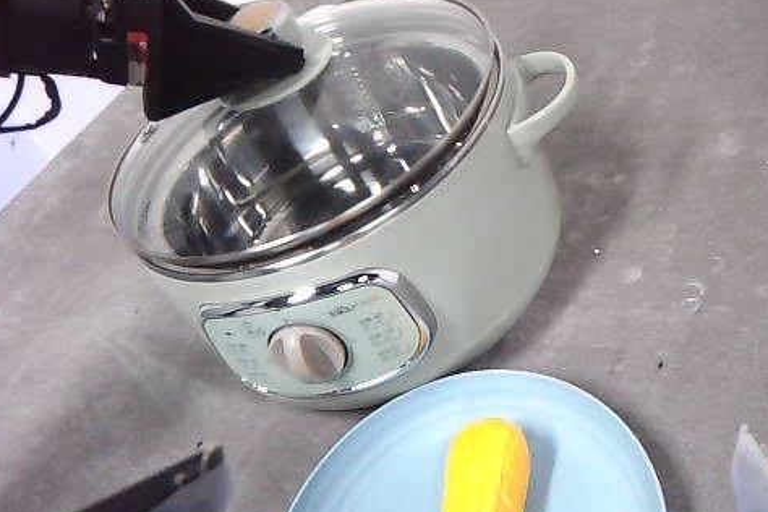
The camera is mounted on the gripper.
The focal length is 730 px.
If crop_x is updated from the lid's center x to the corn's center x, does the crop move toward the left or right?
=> right
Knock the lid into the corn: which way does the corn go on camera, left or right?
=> right
